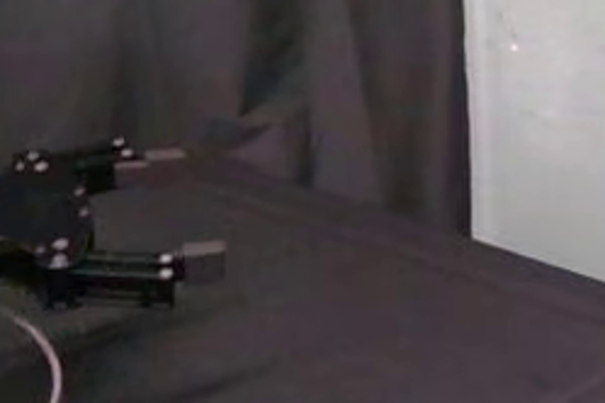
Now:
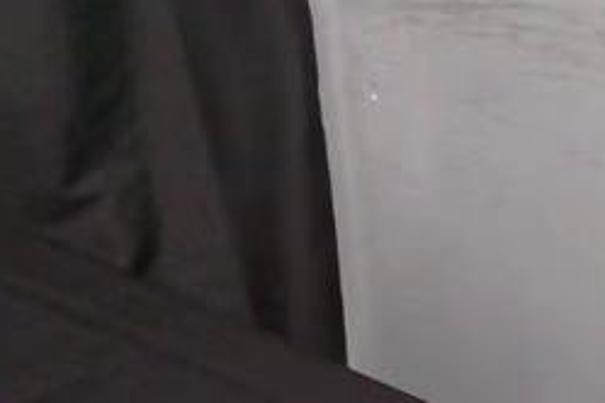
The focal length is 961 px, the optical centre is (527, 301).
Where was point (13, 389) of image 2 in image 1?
[232, 260]
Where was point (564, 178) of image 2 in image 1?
out of view
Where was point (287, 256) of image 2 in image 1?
[426, 191]
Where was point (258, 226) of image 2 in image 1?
[402, 163]
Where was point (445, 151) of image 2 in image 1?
[579, 95]
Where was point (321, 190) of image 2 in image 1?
[460, 132]
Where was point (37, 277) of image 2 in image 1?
[228, 184]
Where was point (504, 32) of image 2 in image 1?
out of view
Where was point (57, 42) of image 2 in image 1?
out of view
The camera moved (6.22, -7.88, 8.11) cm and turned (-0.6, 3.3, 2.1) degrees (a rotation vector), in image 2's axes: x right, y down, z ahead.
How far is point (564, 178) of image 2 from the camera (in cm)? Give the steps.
Match in image 1: out of view, so can't triangulate
Estimated depth ~ 78.5 cm
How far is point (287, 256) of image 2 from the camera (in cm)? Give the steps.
Match in image 1: (426, 191)
Lens distortion: small
Corrected for the turn = (426, 191) rotated by (0.6, -3.3, -2.1) degrees = (365, 185)
Shift in x = 365 - 287 = 78 px
Pixels from centre = 365 - 527 = -162 px
Depth = (focal length * move right - pixels from centre * move ahead) / shift = (961 * 6.22 - (-162) * 8.11) / 78 = (5977.42 - (-1313.82)) / 78 = 7291.24 / 78 = 93.5 cm
